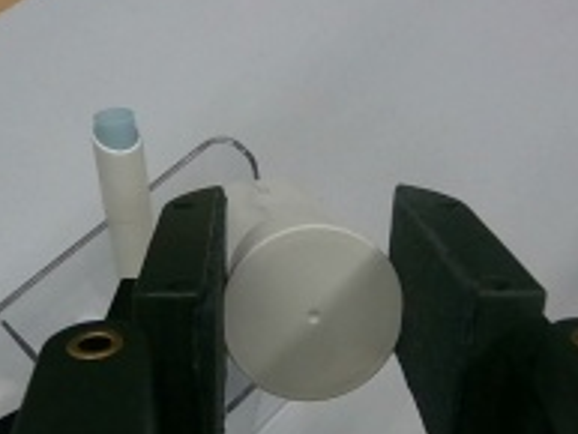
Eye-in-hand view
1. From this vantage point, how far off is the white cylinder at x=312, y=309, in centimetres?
~9.8 centimetres.
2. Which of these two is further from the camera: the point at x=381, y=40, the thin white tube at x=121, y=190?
The point at x=381, y=40.
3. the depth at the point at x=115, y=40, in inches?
~14.0 inches.
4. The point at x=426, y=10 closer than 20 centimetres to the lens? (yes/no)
No.
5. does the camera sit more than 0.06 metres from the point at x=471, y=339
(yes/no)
Yes.
